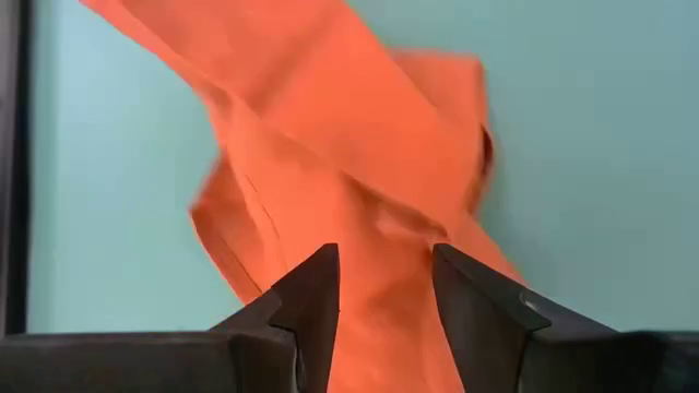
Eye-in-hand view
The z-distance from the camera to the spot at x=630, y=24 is 17.8 centimetres.
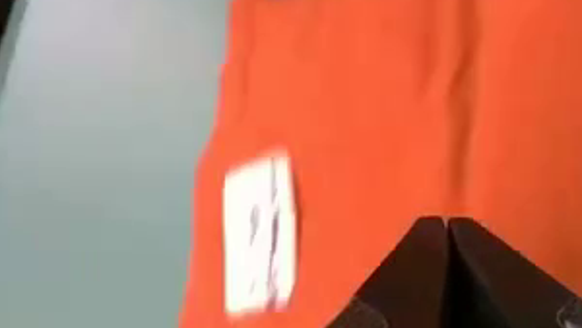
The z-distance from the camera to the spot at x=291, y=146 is 25.0 centimetres.
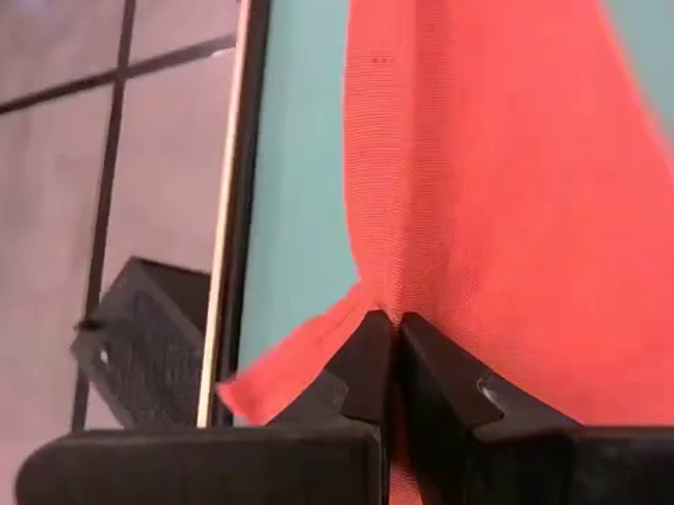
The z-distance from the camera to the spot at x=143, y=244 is 182.2 centimetres.
